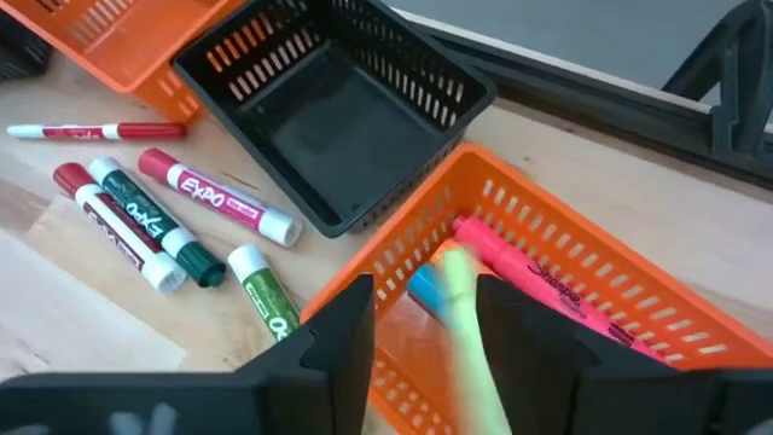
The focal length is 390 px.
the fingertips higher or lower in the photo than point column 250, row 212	Lower
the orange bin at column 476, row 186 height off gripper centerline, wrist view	2 millimeters up
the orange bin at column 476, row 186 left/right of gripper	Right
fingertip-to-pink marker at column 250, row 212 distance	151 millimeters
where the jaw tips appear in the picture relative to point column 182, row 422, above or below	Above
